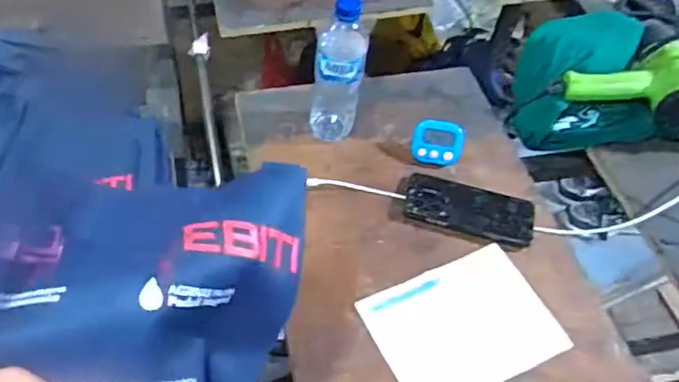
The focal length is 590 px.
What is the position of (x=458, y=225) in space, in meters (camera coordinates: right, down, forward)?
(0.158, 0.048, 0.823)

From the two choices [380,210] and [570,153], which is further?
[570,153]

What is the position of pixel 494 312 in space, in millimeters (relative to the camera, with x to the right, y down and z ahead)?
(182, 147, 728)

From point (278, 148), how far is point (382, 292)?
26.5 centimetres

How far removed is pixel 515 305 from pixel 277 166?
40.3cm

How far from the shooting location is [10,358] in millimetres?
315

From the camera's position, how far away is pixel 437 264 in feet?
2.624

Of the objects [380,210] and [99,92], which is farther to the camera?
[380,210]

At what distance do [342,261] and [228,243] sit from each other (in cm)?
38.8

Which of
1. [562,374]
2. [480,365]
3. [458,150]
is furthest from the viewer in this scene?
[562,374]

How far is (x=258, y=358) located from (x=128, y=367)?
0.368 feet

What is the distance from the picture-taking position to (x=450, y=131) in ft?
2.916

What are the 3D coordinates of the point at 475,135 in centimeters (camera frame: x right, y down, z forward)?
(20.7, -8.5, 95.4)

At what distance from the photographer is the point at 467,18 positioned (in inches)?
101.88

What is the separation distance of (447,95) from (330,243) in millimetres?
351

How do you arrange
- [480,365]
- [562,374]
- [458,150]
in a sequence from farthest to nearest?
[562,374]
[458,150]
[480,365]

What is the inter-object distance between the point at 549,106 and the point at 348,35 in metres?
0.353

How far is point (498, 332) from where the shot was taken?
0.707 metres

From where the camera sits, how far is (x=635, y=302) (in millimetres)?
1469

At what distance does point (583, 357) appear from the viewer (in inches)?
64.05

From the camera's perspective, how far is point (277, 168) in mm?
468

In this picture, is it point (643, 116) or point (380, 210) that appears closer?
point (380, 210)

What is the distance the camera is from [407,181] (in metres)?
0.865
